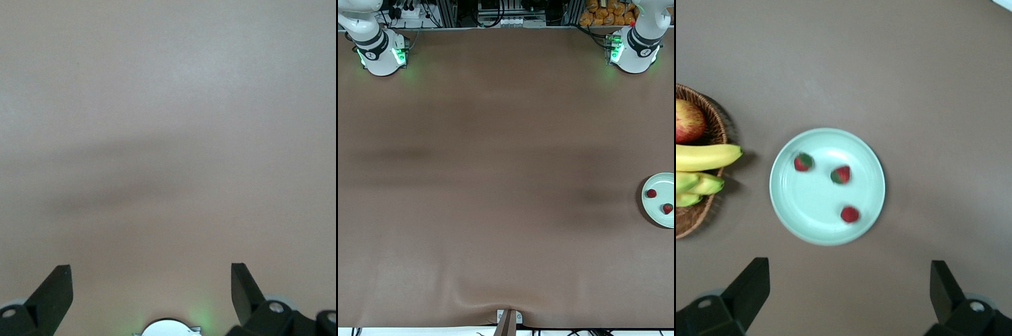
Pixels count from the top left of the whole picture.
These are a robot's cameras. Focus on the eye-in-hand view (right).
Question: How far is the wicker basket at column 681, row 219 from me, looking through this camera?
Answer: 52.4 centimetres

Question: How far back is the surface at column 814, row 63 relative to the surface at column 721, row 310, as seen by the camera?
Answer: 37.3 centimetres

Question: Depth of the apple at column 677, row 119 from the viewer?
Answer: 44.4 centimetres

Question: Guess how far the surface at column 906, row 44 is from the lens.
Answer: 45.5 centimetres

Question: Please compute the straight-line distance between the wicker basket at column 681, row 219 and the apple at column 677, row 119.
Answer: 19.1 centimetres

